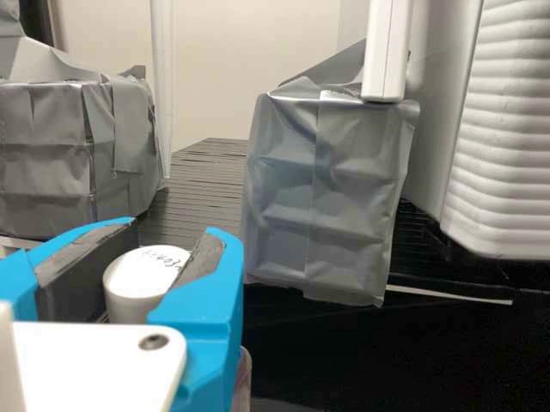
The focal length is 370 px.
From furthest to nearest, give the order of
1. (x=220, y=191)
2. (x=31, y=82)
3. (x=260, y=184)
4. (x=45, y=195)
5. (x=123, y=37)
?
(x=123, y=37) > (x=220, y=191) > (x=45, y=195) > (x=31, y=82) > (x=260, y=184)

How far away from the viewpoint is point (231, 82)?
861 millimetres

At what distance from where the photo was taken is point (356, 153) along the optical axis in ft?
0.642

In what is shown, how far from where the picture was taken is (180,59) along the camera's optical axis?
86.9 cm

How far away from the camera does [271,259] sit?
0.232m

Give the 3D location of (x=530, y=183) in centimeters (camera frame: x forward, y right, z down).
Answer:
(17.1, 11.5, -1.1)

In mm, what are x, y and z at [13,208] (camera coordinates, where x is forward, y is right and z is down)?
(277, -191, 1)

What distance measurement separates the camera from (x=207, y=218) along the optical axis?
29.2 centimetres

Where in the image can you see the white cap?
(142, 278)

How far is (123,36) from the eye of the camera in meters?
0.883

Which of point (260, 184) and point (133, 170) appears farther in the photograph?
point (133, 170)

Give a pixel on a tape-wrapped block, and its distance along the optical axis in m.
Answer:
[322, 193], 0.209 m

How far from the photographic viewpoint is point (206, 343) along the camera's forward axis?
0.230 feet

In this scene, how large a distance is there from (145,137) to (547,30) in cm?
28.6

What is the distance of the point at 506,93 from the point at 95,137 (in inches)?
9.52

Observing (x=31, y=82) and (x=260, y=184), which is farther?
(x=31, y=82)

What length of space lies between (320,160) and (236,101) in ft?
2.356

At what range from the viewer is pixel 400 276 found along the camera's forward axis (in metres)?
0.243

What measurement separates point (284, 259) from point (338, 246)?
1.34 inches
